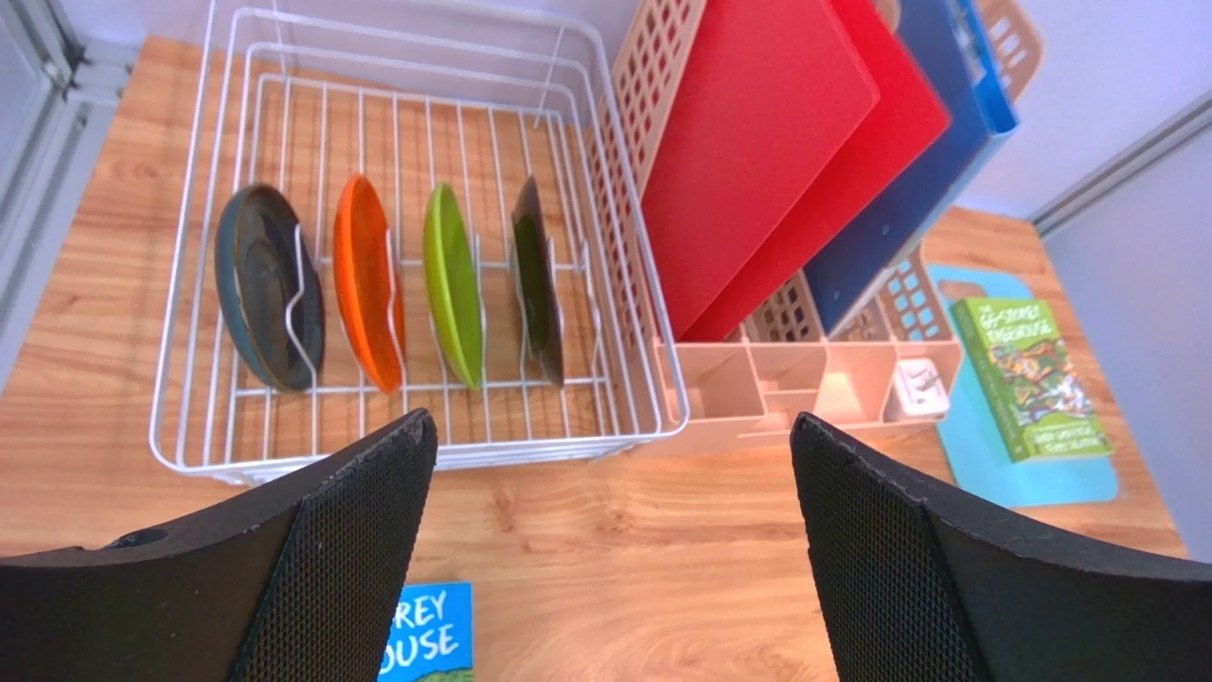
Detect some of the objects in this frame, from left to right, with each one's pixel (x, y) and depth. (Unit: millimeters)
1. dark gray plate: [257, 270]; 380 mm
2. white wire dish rack: [300, 98]; 564 mm
3. orange plate: [365, 281]; 378 mm
4. blue book: [431, 638]; 386 mm
5. green plate: [450, 274]; 381 mm
6. beige plastic file organizer: [747, 390]; 493 mm
7. red folder: [769, 91]; 362 mm
8. red folder: [908, 116]; 312 mm
9. small white object: [918, 390]; 574 mm
10. blue book: [948, 40]; 364 mm
11. light blue tray: [980, 462]; 644 mm
12. green book: [1040, 407]; 677 mm

